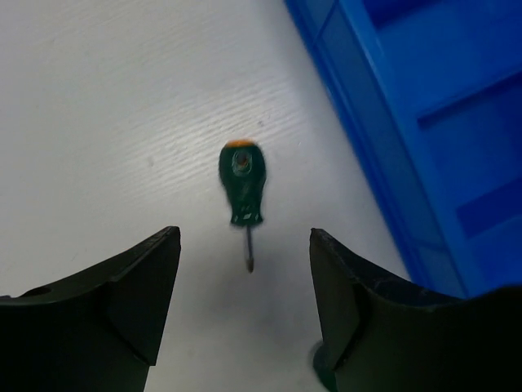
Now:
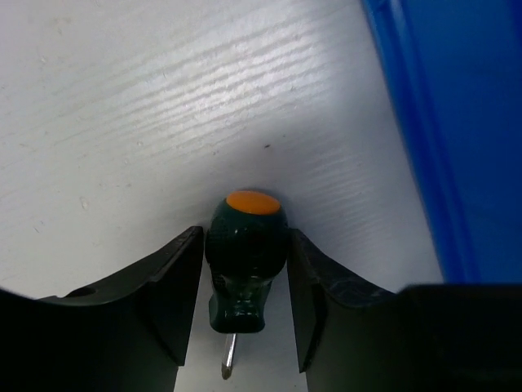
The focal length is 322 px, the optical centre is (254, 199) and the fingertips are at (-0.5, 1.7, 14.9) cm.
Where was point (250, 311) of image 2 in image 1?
[252, 212]
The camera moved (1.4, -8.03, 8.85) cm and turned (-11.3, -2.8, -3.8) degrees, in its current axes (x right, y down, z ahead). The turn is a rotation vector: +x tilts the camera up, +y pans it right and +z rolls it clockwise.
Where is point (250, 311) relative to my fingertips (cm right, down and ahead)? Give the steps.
Match in image 1: (252, 212)
Lens distortion: small
Without the rotation = (252, 212) rotated by (11.3, 2.8, 3.8) degrees = (269, 148)
Disparity in y = 148 − 311 = -163 px
Pixels from centre = 148 − 199 = -51 px
Depth = (focal length × move down − pixels from centre × move ahead) ÷ disparity = (322 × (-8.03) − (-51) × 8.85) ÷ (-163) = (-2585.66 − (-451.35)) ÷ (-163) = -2134.31 ÷ (-163) = 13.1 cm
Right of the camera = (x − centre x) × depth ÷ focal length = (250 − 254) × 13.1 ÷ 322 = -0.2 cm
Down from the camera = (y − centre y) × depth ÷ focal length = (311 − 199) × 13.1 ÷ 322 = 4.6 cm
From the fingertips = (right, down, depth) − fingertips = (-0.2, 4.6, 13.1) − (-0.5, 1.7, 14.9) = (0.3, 2.9, -1.8) cm
Between the fingers? maybe
